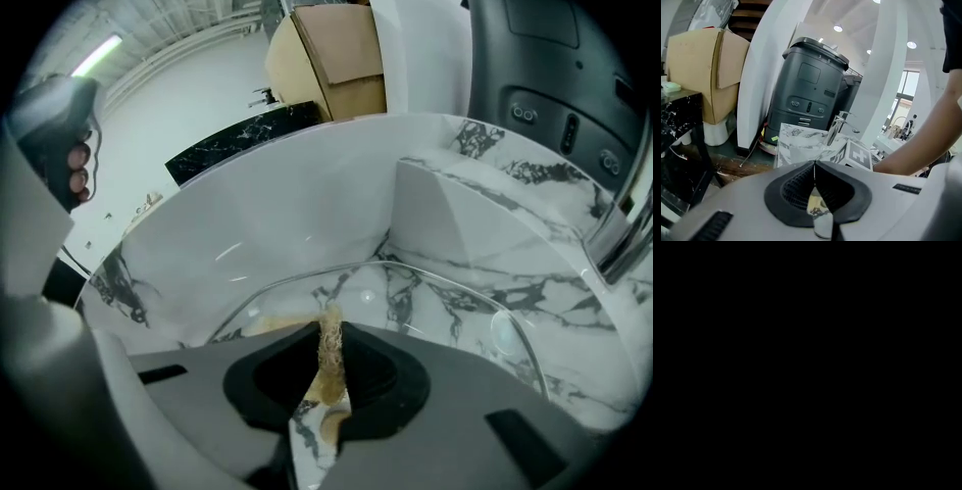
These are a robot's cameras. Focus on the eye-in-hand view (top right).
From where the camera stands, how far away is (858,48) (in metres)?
3.997

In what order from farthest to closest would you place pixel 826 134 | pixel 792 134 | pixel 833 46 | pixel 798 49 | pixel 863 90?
1. pixel 833 46
2. pixel 863 90
3. pixel 798 49
4. pixel 826 134
5. pixel 792 134

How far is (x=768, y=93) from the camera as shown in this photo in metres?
0.996

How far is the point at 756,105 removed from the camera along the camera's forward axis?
65.0cm

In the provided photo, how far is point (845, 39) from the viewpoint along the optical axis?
3716 millimetres

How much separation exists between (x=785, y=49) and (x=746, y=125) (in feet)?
4.077

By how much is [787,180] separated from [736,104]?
2.231 ft

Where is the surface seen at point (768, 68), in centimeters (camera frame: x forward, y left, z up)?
(68.3, 39.0, 46.7)

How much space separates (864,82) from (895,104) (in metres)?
5.932

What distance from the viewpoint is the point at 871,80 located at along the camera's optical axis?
21.79 inches

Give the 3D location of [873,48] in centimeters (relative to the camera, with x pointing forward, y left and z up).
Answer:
(52.3, -53.8, 62.8)

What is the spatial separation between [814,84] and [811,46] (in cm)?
27.7

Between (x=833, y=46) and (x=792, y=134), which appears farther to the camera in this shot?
(x=833, y=46)

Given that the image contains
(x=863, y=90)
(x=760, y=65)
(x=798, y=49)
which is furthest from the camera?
(x=863, y=90)

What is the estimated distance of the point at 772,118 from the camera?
0.693 meters

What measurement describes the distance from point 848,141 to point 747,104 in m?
0.610

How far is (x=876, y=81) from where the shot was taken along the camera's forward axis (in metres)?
0.507

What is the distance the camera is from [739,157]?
2.006 ft

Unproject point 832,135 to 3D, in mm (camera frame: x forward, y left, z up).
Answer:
(384, -92, -66)

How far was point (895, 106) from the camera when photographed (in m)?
4.112

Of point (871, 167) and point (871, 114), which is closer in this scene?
point (871, 167)

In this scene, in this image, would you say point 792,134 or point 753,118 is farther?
point 753,118

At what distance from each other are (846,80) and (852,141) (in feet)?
3.255
